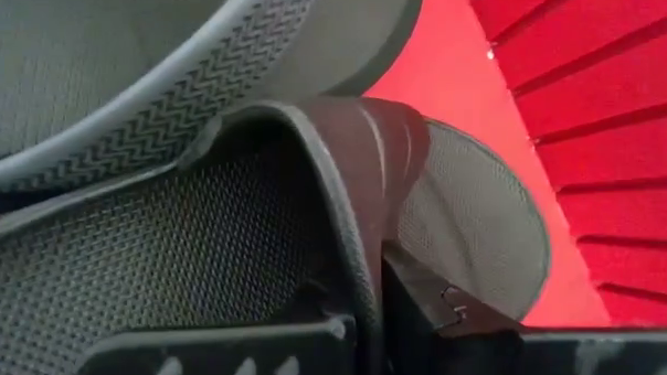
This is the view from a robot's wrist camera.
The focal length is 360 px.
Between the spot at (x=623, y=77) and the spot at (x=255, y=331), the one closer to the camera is the spot at (x=255, y=331).
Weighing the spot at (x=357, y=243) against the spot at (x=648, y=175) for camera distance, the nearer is the spot at (x=357, y=243).
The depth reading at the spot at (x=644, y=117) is 16.0 cm.
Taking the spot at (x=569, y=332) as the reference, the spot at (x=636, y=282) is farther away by 16.0 cm.
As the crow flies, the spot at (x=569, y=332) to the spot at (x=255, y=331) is 3.2 cm.
